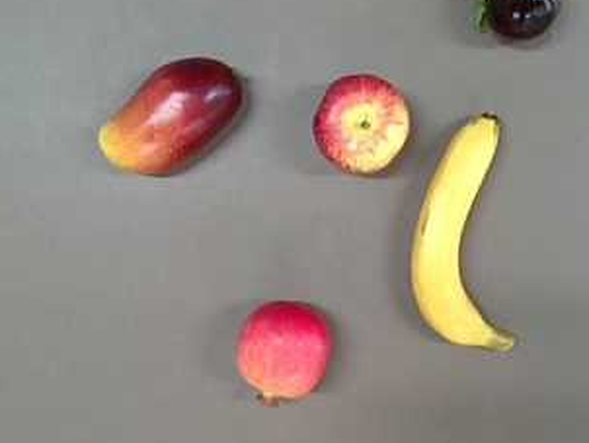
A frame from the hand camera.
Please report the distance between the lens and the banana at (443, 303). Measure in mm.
About 606 millimeters from the camera.
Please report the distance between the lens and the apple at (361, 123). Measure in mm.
About 560 millimeters from the camera.
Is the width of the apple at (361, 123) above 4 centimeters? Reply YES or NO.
YES
